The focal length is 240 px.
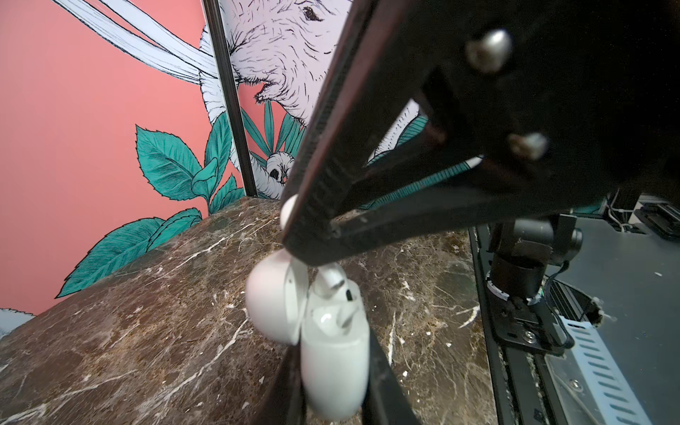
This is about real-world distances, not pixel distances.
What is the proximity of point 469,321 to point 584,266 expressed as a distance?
0.851 feet

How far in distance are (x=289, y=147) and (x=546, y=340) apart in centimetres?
74.7

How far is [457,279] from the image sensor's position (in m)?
0.42

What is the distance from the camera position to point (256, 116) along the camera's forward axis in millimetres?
831

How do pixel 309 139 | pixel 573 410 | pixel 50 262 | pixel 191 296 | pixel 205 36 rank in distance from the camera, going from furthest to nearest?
pixel 205 36, pixel 50 262, pixel 191 296, pixel 573 410, pixel 309 139

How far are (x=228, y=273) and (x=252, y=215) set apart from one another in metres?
0.26

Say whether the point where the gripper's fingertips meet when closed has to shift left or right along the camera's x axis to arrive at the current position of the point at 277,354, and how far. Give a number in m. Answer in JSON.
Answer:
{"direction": "left", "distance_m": 0.076}

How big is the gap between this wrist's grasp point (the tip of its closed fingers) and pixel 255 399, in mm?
258

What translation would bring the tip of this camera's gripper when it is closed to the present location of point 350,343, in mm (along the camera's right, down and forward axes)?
(4, -16, -32)

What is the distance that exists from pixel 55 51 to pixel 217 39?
0.41 metres

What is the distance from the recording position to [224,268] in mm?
499

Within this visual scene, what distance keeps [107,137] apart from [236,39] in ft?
1.52

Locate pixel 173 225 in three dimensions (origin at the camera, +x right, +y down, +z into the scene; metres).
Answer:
(-0.460, 0.051, 0.683)

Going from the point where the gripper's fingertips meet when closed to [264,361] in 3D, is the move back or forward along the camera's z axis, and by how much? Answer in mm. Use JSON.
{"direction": "forward", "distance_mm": 222}

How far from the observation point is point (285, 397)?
0.06 meters

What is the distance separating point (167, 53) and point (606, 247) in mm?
1091

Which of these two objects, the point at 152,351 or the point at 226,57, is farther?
the point at 226,57

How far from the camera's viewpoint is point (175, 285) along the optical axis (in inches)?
18.24

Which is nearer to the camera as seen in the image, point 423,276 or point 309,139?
point 309,139

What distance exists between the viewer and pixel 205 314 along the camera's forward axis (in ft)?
1.29

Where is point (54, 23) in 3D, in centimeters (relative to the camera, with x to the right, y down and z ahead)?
(-53.4, -32.6, 45.4)

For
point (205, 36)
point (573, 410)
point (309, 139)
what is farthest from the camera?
point (205, 36)

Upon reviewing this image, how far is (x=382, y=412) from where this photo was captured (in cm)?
6.1

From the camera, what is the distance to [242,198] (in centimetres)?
83.9

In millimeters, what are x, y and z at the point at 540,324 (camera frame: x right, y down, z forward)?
(275, 148, 317)

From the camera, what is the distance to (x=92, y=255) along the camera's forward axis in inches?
20.58

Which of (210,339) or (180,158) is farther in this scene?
(180,158)
